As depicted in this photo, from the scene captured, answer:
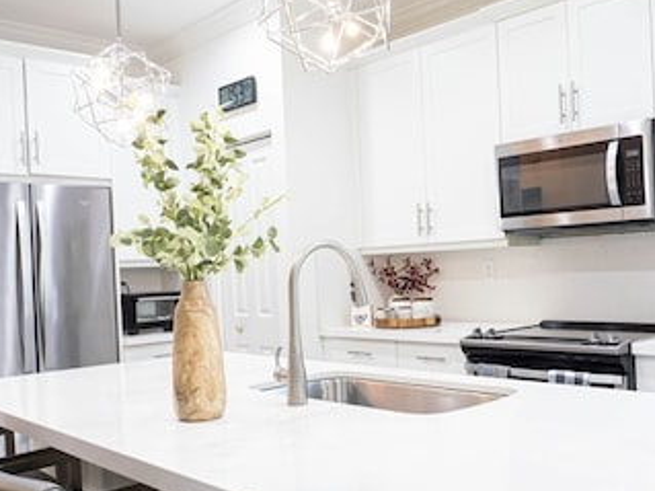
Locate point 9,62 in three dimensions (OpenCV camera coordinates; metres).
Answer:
(-1.66, -0.95, 3.90)

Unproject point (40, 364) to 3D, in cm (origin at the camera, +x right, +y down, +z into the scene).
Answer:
(-145, 61, 368)

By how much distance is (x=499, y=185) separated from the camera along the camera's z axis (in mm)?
3390

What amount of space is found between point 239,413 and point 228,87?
2.97 meters

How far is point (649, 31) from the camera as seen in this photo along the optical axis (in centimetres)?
291

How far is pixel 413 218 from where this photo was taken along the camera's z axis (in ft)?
12.7

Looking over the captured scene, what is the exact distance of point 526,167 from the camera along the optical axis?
10.8 ft

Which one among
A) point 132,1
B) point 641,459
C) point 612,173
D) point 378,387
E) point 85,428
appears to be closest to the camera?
point 641,459

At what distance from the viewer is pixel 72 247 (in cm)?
387

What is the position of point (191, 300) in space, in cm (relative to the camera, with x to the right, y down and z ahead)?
(-31, 13, 166)

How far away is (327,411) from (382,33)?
3.00 ft

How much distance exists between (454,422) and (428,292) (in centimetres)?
279

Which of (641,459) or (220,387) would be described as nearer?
(641,459)

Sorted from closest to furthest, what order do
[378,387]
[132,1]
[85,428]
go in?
1. [85,428]
2. [378,387]
3. [132,1]

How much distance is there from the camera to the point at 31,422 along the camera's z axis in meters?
1.70

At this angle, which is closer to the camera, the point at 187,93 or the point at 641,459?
the point at 641,459

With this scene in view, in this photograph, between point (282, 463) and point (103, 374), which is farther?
point (103, 374)

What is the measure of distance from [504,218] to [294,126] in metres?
1.30

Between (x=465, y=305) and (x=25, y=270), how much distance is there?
2329 mm

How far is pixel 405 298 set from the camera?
416cm

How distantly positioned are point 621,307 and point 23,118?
321 centimetres

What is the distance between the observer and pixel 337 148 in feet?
13.7

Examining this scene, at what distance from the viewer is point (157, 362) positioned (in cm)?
270
